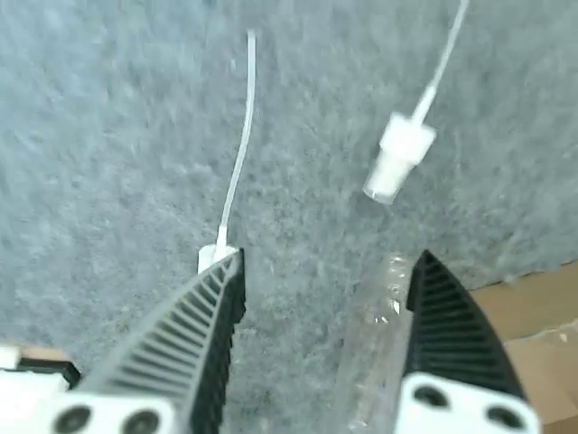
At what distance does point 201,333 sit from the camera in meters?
0.098

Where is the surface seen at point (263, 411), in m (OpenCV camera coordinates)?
(-0.016, 0.125, 0.264)

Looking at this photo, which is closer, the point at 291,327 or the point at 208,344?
the point at 208,344

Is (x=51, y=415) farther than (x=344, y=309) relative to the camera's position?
No

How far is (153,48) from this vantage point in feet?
0.616

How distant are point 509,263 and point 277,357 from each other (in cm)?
15.3

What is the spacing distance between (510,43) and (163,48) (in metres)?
0.170

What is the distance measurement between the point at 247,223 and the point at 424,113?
0.358 ft

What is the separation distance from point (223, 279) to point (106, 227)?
4.75 inches

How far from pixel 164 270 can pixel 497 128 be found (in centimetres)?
19.5

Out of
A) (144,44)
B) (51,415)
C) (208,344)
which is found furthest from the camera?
(144,44)

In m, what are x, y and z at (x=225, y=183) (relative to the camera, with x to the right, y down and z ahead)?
(-0.032, -0.018, 0.212)

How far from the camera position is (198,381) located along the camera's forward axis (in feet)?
0.274

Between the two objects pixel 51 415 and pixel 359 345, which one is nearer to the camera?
pixel 51 415

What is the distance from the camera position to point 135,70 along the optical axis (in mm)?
190

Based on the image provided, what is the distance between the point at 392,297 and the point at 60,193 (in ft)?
0.630

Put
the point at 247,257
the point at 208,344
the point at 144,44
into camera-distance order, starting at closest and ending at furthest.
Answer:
1. the point at 208,344
2. the point at 144,44
3. the point at 247,257

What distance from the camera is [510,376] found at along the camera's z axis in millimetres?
80

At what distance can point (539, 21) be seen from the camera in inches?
7.94

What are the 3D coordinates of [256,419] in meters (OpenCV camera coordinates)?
(-0.020, 0.130, 0.265)

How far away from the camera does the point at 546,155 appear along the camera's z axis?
22.7cm

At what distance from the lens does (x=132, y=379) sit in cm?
8.2

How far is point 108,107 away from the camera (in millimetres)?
194
